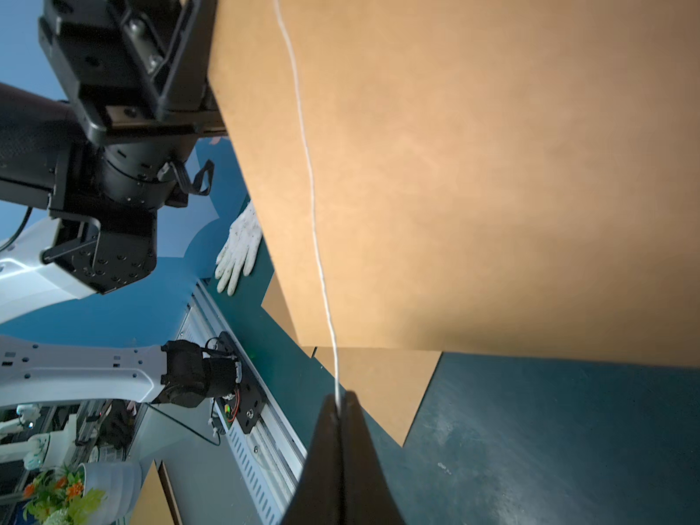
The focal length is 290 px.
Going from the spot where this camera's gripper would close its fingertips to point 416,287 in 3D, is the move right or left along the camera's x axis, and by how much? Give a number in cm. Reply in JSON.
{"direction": "right", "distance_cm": 2.8}

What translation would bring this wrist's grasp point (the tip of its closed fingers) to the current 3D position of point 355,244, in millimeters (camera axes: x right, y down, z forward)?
(7, -52, 20)

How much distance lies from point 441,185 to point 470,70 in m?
0.03

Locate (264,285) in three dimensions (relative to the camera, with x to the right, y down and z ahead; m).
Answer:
(-0.173, 0.042, 0.591)

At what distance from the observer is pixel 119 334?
2.304 feet

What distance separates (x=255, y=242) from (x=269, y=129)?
1.761 feet

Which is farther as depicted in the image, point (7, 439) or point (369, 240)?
point (7, 439)

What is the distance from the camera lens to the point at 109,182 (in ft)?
0.68

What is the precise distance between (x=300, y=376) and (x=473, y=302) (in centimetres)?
42.3

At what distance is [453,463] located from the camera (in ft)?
1.03

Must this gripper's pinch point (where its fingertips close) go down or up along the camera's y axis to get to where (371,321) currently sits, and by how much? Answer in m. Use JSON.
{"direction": "up", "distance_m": 0.022}

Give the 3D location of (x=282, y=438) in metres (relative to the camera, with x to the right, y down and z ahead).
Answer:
(-0.105, 0.252, 0.465)

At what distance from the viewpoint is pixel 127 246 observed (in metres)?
0.23

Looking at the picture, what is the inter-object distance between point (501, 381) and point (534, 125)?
0.29 m

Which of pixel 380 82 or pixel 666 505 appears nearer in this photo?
pixel 380 82

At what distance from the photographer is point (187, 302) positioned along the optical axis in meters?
0.79

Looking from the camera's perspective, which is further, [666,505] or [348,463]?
[666,505]

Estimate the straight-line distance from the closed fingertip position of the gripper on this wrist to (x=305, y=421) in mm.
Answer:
392

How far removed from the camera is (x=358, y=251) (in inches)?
4.65

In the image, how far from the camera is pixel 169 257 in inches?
28.22

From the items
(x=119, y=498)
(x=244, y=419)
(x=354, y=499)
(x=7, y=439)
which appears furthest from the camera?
(x=7, y=439)

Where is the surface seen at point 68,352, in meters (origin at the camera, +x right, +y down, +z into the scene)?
(-0.354, 0.105, 0.358)

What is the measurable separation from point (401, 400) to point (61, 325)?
737 millimetres

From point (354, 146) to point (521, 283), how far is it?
6.7 cm

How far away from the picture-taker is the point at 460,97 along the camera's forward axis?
0.08 m

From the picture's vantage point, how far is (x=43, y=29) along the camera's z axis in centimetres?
12.9

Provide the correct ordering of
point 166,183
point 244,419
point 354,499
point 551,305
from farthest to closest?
point 244,419 > point 166,183 > point 551,305 > point 354,499
